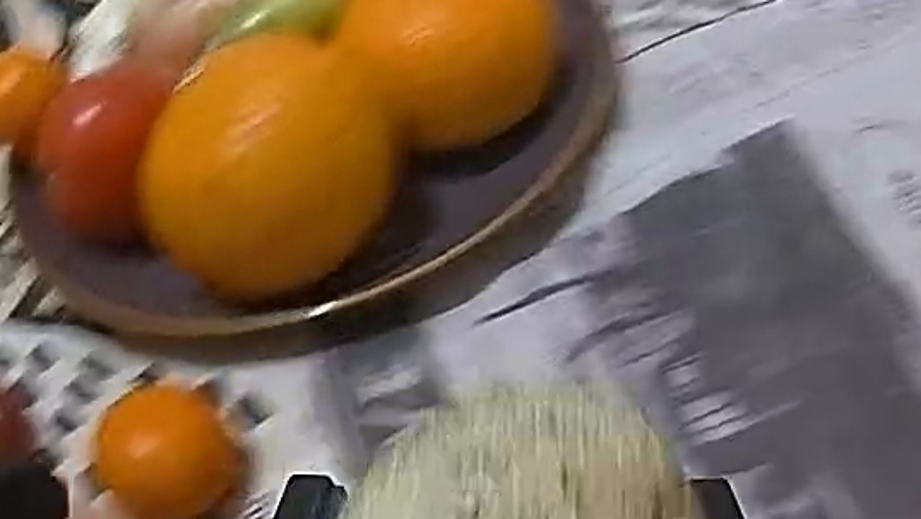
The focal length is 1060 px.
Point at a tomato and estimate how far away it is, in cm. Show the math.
Location: (96, 129)
Edges: (74, 232), (114, 63)
Apparent span = √((114 - 74)² + (232 - 63)²) = 174 px
True span ≈ 4.8 cm
Depth = focal length × true span / apparent span = 1060 × 4.8 / 174 = 29.2 cm
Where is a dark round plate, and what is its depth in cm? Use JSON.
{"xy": [466, 197], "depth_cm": 28.4}
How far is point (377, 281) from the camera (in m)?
0.263
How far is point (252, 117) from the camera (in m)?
0.243
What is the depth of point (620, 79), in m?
0.309
